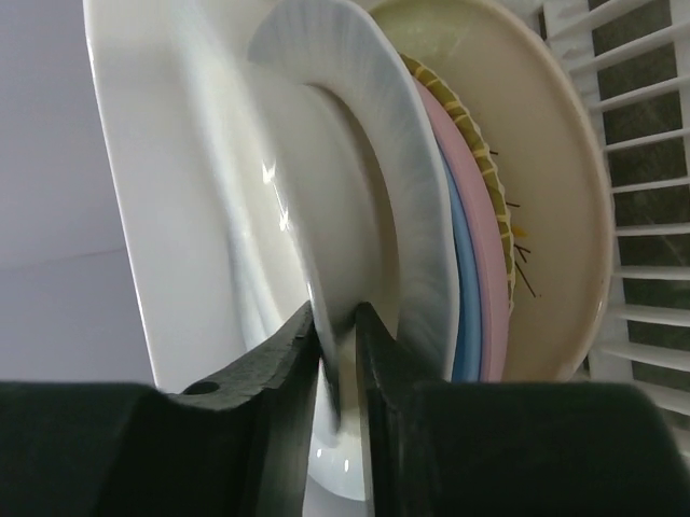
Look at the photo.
In this shot, the vertical image direction of the gold-patterned plate at [446, 97] with respect to the pink plate at [475, 198] is up.
The gold-patterned plate at [446, 97] is the target; the vertical direction the blue plate at [468, 349] needs to travel in the image is up.
